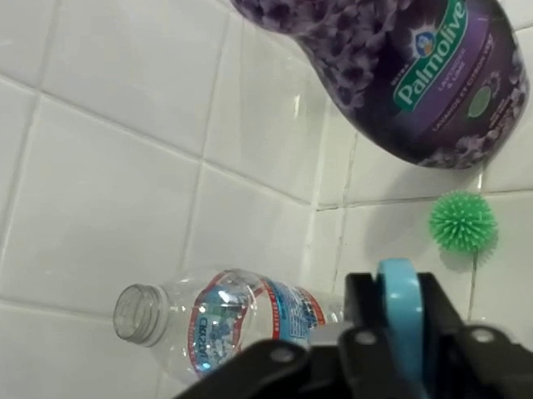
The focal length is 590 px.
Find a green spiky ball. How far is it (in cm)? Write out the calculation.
Position in the image: (462, 224)
Edges: (430, 217), (496, 227)
Apparent size = √((496 - 430)² + (227 - 217)²) = 67 px
Real size ≈ 3.8 cm
Distance from the camera = focal length × real size / apparent size = 590 × 3.8 / 67 = 33.5 cm
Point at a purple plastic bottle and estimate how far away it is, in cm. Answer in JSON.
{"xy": [397, 24], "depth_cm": 28.5}
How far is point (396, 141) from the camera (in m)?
0.339
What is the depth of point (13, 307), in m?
0.309
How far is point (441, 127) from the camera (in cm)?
34.1
